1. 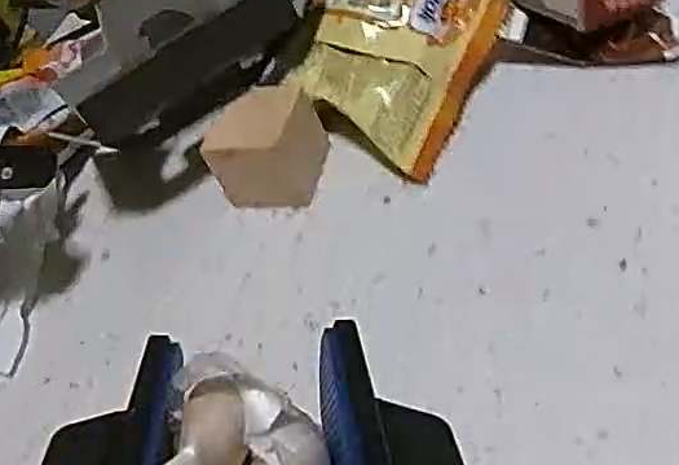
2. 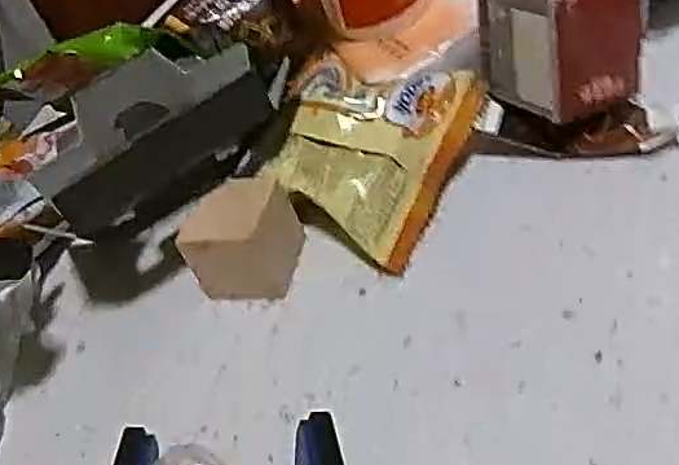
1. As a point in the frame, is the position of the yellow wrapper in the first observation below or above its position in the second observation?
above
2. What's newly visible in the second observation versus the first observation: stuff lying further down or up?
up
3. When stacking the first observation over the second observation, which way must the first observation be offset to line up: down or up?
down
